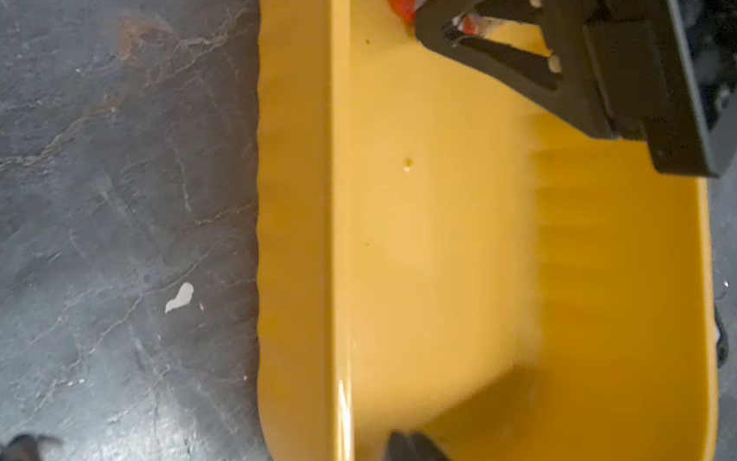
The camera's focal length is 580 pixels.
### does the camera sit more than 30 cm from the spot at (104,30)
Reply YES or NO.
NO

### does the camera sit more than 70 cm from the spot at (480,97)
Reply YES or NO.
NO

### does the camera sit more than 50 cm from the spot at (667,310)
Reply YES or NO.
NO

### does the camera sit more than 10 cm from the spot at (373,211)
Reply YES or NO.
YES

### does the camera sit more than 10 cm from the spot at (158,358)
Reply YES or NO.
YES

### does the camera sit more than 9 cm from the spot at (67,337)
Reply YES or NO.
YES

